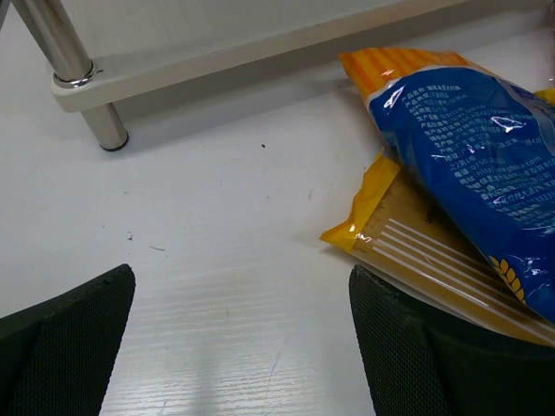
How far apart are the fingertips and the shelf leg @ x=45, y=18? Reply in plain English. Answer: Around 7.5 inches, I'd say.
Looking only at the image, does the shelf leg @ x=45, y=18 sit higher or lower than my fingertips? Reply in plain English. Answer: In the image, the shelf leg @ x=45, y=18 appears higher than the fingertips.
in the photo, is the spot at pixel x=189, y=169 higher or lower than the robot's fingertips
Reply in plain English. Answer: In the photo, the spot at pixel x=189, y=169 appears higher than the robot's fingertips.
